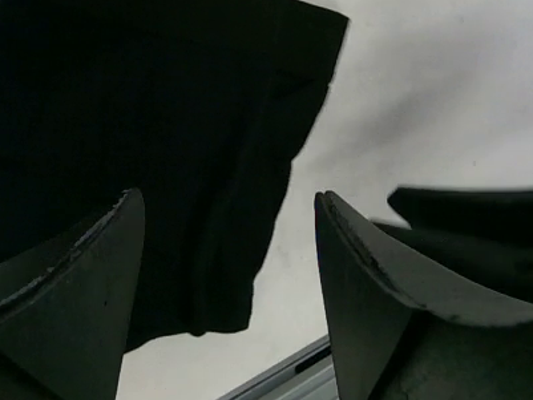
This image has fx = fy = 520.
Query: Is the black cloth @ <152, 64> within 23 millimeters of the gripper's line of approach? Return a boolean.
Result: false
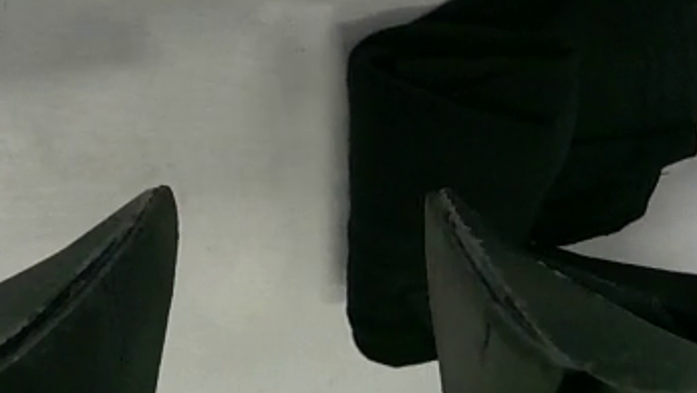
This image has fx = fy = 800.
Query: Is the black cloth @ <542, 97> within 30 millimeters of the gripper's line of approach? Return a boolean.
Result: false
